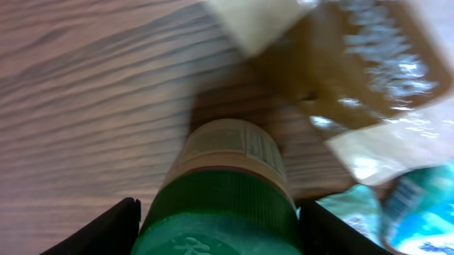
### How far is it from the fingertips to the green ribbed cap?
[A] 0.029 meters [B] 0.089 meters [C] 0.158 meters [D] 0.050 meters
[A] 0.029 meters

